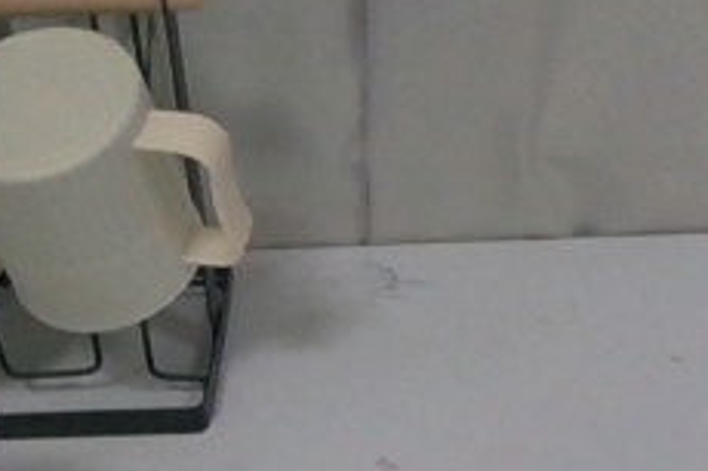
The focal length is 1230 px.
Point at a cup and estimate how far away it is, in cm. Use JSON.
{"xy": [63, 152], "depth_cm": 42.4}
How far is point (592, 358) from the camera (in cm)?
56.5
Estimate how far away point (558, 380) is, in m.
0.551
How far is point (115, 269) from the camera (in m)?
0.464
